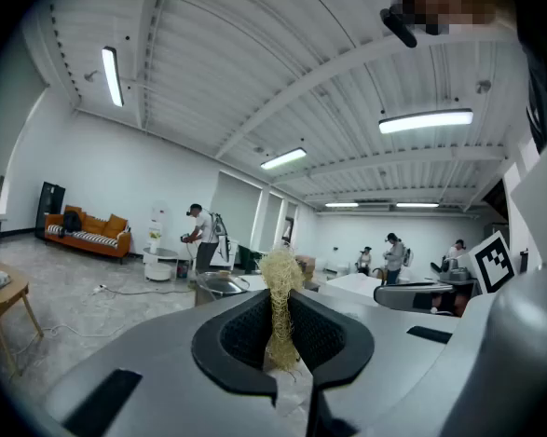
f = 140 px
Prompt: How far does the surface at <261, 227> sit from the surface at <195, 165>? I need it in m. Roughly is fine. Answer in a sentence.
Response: Measured in 3D, the distance from the surface at <195, 165> to the surface at <261, 227> is 2.62 metres.

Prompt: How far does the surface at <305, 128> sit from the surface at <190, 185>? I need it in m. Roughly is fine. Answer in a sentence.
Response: Measured in 3D, the distance from the surface at <190, 185> to the surface at <305, 128> is 2.81 metres.

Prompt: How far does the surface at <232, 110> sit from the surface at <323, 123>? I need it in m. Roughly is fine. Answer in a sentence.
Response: Measured in 3D, the distance from the surface at <323, 123> to the surface at <232, 110> is 1.48 metres.

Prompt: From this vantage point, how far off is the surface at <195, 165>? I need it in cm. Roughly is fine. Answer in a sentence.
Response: Seen from the camera, the surface at <195, 165> lies at a depth of 314 centimetres.

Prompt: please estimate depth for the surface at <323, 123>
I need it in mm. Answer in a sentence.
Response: In this image, the depth of the surface at <323, 123> is roughly 1906 millimetres.

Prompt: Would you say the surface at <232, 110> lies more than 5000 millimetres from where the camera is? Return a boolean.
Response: False

